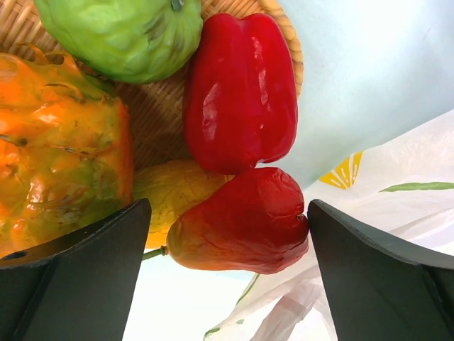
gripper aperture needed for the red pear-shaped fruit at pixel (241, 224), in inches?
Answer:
approx. 1.9 in
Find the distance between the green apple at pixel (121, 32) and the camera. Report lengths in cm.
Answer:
approx. 11.1 cm
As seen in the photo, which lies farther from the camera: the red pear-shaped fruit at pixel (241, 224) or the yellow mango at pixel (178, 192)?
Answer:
the yellow mango
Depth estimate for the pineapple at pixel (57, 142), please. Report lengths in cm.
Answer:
approx. 10.9 cm
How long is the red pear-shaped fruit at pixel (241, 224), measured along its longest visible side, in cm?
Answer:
approx. 6.8 cm
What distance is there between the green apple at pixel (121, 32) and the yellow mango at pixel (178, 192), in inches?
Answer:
approx. 3.8 in
